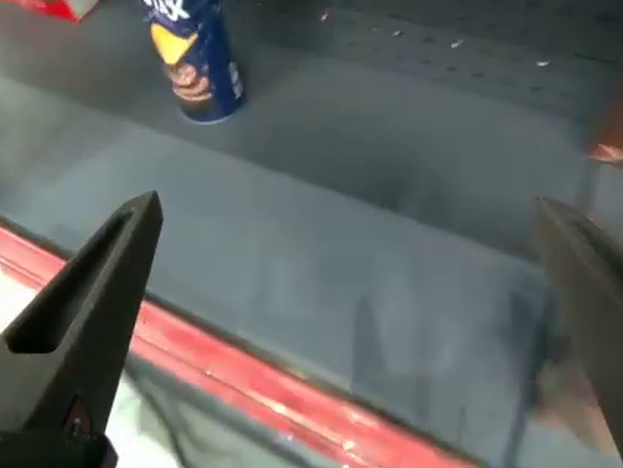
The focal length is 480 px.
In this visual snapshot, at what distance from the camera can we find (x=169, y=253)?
375mm

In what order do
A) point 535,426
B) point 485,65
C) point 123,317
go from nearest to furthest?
point 123,317
point 535,426
point 485,65

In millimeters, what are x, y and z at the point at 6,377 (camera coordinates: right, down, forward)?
(-44, 21, 70)

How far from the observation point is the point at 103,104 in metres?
0.465

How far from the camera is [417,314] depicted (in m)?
0.332

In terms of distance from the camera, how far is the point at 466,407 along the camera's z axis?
0.301m

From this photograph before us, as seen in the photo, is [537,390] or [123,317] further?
[537,390]

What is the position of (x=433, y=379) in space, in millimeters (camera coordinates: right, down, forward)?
(78, 94, 311)

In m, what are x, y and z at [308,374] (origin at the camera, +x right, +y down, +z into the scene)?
(-0.002, 0.095, 0.325)

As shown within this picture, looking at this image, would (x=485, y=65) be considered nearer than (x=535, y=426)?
No

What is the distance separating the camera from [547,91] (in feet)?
1.288

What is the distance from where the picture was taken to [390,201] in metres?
0.376

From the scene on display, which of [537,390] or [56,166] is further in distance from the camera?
[56,166]

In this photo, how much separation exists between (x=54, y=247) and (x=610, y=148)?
1.457 ft

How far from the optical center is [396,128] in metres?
0.411

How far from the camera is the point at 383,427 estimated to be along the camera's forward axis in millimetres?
306

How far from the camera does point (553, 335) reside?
1.029ft

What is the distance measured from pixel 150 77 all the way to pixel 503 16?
32.7cm

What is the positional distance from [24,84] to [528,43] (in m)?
0.487

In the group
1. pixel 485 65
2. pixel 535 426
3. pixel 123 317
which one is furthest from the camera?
pixel 485 65

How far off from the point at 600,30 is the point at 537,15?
44 mm

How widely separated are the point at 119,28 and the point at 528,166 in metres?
0.439

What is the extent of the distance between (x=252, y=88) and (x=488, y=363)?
31.3 centimetres
